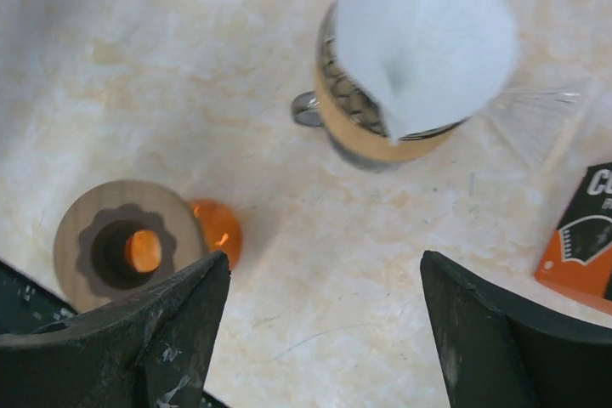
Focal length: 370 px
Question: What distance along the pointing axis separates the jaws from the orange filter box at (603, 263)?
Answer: about 7.9 centimetres

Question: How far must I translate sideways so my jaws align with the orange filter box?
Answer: right 22.6 centimetres

